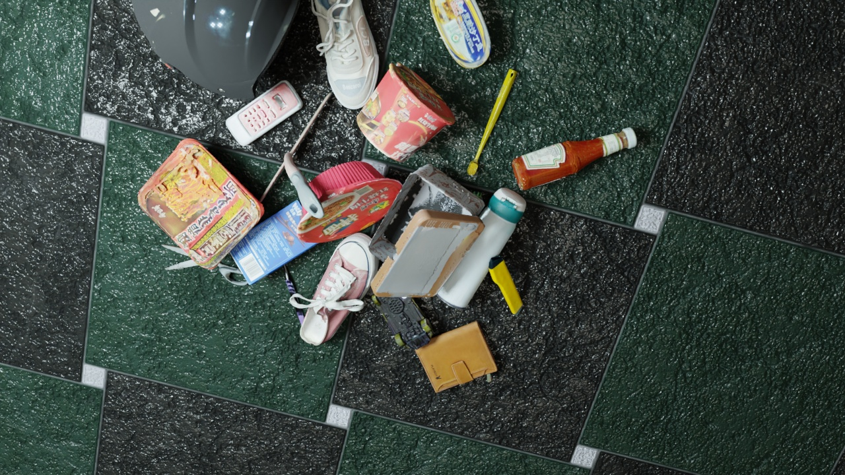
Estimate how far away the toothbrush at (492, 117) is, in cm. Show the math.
Edges: (513, 69), (470, 176)
Real size across the view ≈ 19.6 cm
Apparent size = sqrt((513 - 470)^2 + (176 - 69)^2) = 115 px
Focal length ≈ 610 px
Distance from the camera = focal length * real size / apparent size = 610 * 19.6 / 115 = 104.0 cm
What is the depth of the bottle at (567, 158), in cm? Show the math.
Edges: (514, 176), (636, 135)
Real size across the view ≈ 21.6 cm
Apparent size = sqrt((636 - 514)^2 + (176 - 135)^2) = 129 px
Distance from the camera = focal length * real size / apparent size = 610 * 21.6 / 129 = 102.1 cm
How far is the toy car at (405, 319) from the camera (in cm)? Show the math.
Edges: (372, 296), (429, 342)
Real size across the view ≈ 13.6 cm
Apparent size = sqrt((429 - 372)^2 + (342 - 296)^2) = 73 px
Distance from the camera = focal length * real size / apparent size = 610 * 13.6 / 73 = 113.6 cm
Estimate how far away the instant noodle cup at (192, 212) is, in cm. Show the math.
Edges: (153, 173), (230, 250)
Real size across the view ≈ 19.1 cm
Apparent size = sqrt((230 - 153)^2 + (250 - 173)^2) = 109 px
Distance from the camera = focal length * real size / apparent size = 610 * 19.1 / 109 = 106.9 cm
